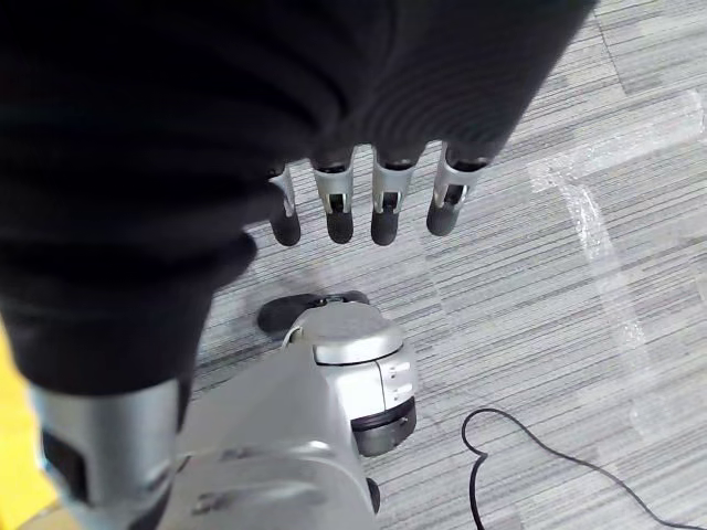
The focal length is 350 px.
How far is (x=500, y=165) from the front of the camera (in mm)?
594

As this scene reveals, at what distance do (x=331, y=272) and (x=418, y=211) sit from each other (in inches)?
7.02

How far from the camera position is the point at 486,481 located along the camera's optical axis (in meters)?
0.58

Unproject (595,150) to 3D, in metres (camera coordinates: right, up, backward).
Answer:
(0.442, 0.223, -0.599)

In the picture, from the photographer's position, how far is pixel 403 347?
29.7cm

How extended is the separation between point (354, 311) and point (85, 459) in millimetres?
275

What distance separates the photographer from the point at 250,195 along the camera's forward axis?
0.217ft

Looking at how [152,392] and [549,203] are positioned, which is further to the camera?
[549,203]

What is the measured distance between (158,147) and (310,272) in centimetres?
53.4

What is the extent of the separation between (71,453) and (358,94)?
0.282ft

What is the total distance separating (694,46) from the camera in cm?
61.2

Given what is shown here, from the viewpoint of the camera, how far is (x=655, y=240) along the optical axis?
0.60m

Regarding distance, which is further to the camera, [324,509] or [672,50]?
[672,50]

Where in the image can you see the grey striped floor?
[574,287]

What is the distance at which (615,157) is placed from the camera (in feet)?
1.97

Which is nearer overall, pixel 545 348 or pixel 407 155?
pixel 407 155

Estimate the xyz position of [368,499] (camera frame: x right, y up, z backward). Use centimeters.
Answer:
(1.5, -10.6, -17.0)

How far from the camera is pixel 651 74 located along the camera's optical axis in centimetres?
60.5
